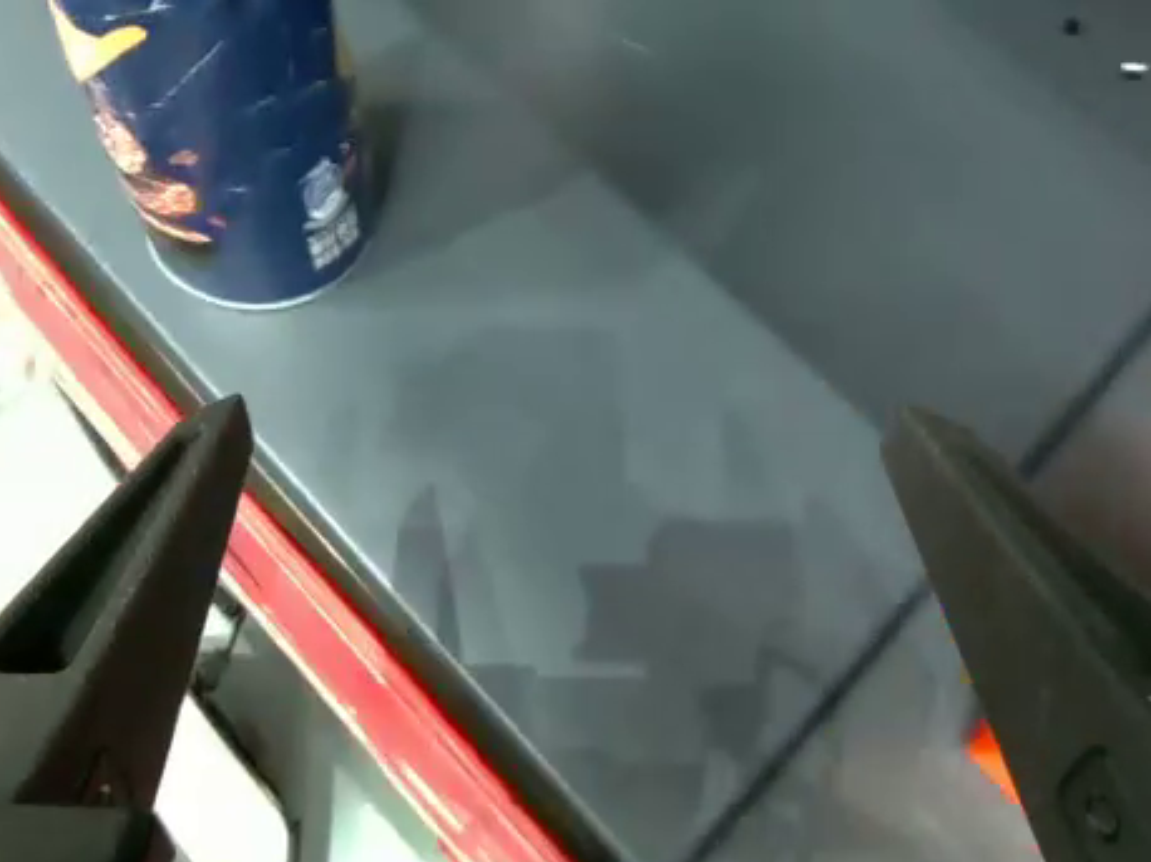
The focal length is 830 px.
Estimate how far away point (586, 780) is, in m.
0.202
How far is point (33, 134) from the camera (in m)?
0.250
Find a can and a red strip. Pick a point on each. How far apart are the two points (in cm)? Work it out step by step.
Can: pixel (217, 126), depth ≈ 17.4 cm
Red strip: pixel (91, 327), depth ≈ 23.2 cm
Difference in the image plane ≈ 6.6 cm
Depth difference = 23.2 − 17.4 = 5.8 cm
Straight-line distance = √(difference in the image plane² + depth difference²) = √(6.6² + 5.8²) = 8.8 cm
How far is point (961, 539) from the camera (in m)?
0.101
